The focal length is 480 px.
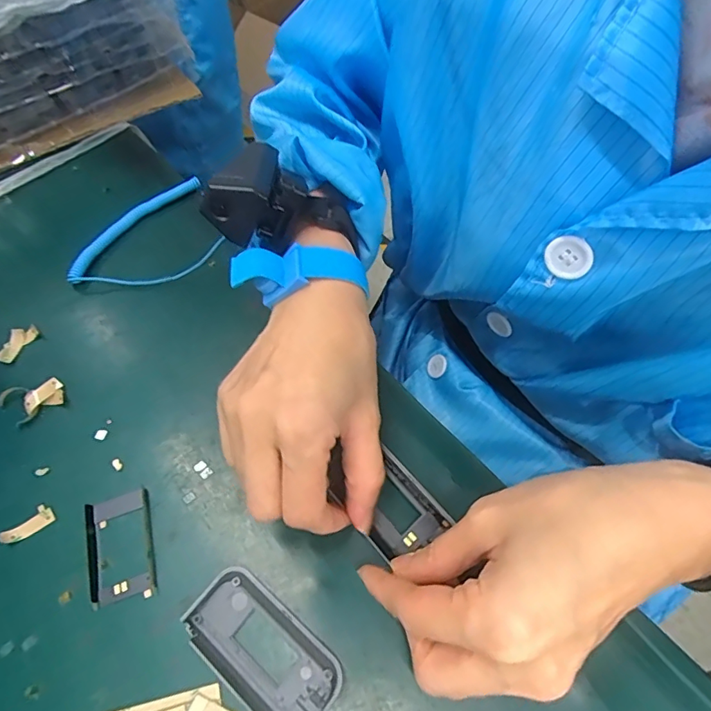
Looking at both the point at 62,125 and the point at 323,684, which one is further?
the point at 62,125

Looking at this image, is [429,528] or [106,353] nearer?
[429,528]

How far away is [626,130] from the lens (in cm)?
18.4

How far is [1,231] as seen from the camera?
1.289 feet

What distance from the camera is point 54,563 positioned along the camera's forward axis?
0.249m

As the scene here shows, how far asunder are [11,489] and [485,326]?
305 mm

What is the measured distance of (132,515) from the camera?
0.261 meters

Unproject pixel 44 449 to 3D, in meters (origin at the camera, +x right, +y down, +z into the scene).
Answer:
(-0.183, 0.055, 0.282)

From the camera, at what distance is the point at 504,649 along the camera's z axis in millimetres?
163

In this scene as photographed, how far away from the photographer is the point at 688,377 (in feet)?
0.720

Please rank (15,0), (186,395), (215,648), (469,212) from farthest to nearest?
(15,0)
(186,395)
(469,212)
(215,648)

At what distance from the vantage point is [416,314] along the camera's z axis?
0.449 meters

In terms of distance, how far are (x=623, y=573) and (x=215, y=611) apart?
7.09 inches

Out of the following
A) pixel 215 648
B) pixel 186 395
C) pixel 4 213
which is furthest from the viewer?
pixel 4 213

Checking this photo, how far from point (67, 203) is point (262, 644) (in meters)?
0.383

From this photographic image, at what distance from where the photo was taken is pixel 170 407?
0.295 meters

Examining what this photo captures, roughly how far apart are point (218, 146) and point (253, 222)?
87.6 cm

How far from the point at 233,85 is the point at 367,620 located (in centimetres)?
101.9

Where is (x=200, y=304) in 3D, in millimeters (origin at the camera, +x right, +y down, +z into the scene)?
(-112, -37, 344)

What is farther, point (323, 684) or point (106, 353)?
point (106, 353)

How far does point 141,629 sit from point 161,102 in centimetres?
45.9

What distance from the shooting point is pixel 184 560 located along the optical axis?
0.818ft

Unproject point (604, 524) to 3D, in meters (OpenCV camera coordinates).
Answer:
(0.090, 0.061, 0.176)
